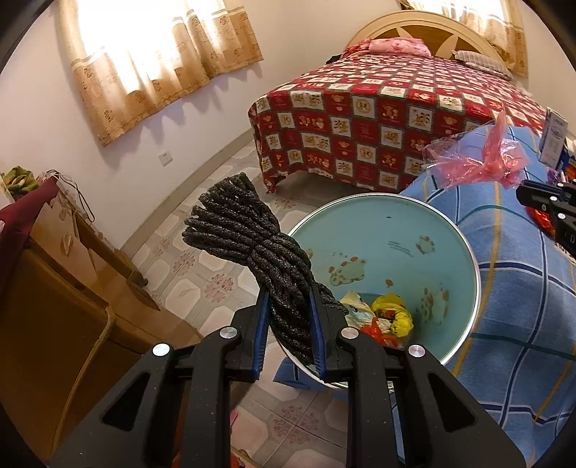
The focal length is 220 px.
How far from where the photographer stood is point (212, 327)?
85.0 cm

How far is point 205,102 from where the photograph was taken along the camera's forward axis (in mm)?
1417

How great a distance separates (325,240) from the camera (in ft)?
0.99

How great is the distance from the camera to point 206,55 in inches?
43.85

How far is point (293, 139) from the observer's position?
37.32 inches

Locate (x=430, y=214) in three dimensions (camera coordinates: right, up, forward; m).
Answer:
(0.170, 0.027, 0.227)

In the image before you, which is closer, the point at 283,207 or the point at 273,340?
the point at 273,340

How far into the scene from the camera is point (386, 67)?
881 millimetres

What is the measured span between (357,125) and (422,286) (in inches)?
25.57

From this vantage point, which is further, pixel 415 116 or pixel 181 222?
pixel 181 222

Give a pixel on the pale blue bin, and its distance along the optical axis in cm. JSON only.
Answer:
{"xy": [431, 223], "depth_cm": 23.1}

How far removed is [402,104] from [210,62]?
4.541 feet

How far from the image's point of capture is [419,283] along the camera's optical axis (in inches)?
11.55

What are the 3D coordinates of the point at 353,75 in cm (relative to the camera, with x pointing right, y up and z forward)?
(30.0, 74.3, 78.9)

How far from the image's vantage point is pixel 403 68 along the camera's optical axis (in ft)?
2.75

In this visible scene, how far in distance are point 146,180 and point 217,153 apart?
2.159 ft

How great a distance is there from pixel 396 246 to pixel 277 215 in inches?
36.03

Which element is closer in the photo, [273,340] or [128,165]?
[273,340]
